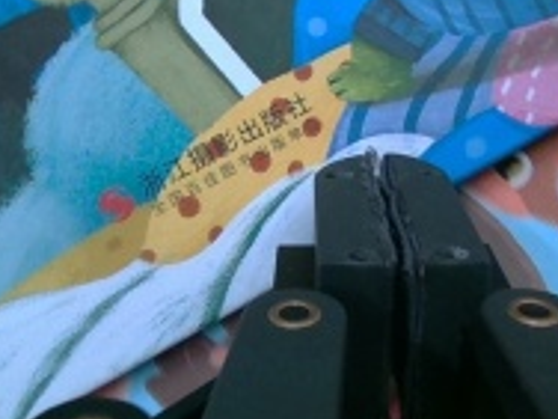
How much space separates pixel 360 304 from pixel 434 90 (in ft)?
0.136

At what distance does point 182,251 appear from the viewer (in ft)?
0.324

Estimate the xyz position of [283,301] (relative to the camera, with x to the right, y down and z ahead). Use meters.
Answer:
(0.001, 0.010, 0.071)

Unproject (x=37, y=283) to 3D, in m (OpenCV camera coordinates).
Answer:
(-0.036, 0.011, 0.100)

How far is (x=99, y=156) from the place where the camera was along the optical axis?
10.2 cm

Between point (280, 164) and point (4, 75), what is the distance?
4.7cm

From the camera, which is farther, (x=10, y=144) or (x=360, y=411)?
(x=10, y=144)

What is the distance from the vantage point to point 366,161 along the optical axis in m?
0.097

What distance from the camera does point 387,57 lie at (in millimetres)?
102

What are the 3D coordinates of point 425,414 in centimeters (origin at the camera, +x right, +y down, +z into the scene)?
(1.7, 2.4, 7.6)

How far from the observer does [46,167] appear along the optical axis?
0.103 meters

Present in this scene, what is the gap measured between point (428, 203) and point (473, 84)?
28mm

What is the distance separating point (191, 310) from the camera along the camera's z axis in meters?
0.095

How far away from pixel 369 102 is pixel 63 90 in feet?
0.160

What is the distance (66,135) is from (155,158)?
0.015 meters

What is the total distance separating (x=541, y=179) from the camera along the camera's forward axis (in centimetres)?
11.4

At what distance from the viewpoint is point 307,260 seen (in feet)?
0.282

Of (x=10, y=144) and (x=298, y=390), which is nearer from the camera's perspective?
(x=298, y=390)

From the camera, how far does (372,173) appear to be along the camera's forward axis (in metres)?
0.095

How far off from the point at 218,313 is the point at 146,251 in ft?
0.049

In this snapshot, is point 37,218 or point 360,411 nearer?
point 360,411
